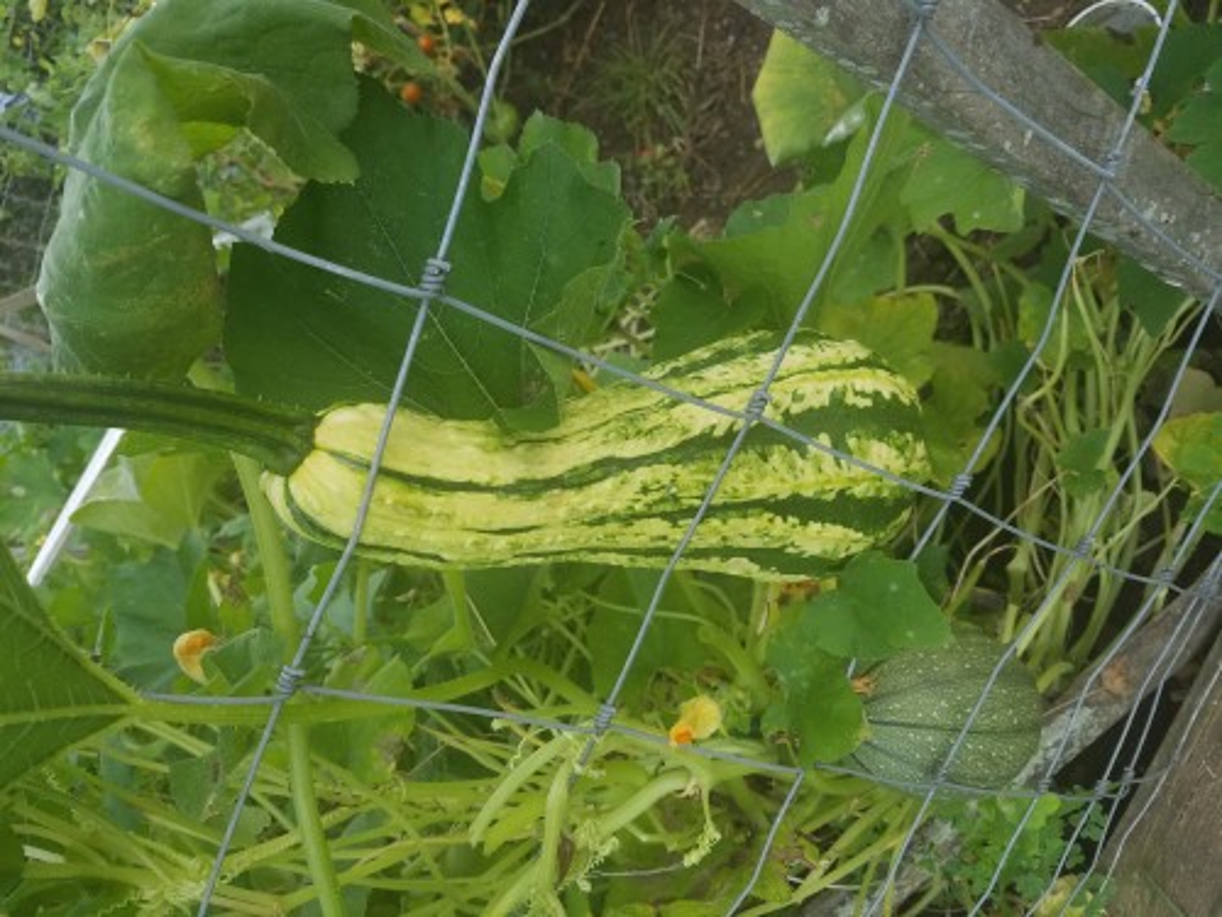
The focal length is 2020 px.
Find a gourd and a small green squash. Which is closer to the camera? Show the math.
Gourd: at (636, 470), depth ≈ 88.7 cm
Small green squash: at (942, 715), depth ≈ 103.1 cm
Compare the depths: 88.7 < 103.1
Closer: gourd
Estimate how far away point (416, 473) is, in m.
0.84
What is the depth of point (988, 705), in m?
1.04
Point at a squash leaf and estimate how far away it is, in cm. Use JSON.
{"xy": [397, 243], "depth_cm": 89.1}
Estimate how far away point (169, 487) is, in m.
1.26
